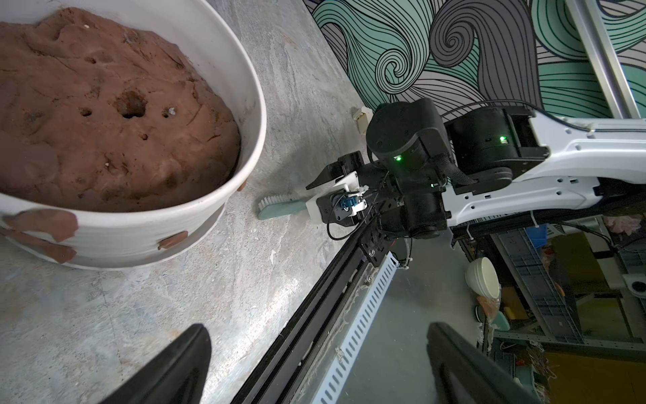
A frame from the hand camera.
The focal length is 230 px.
When the point at (366, 262) and the pot at pixel (140, 231) are compared by distance to the camera, the closer is the pot at pixel (140, 231).
When the point at (143, 215) and the point at (255, 276) are compared by distance to the camera, the closer is the point at (143, 215).
When the point at (393, 91) and the point at (182, 24) are compared by distance to the camera, the closer is the point at (182, 24).
When the point at (153, 42) and the point at (341, 109) are compared by distance to the camera, the closer is the point at (153, 42).
The pot at pixel (140, 231) and the point at (143, 215) are 18 millimeters apart.
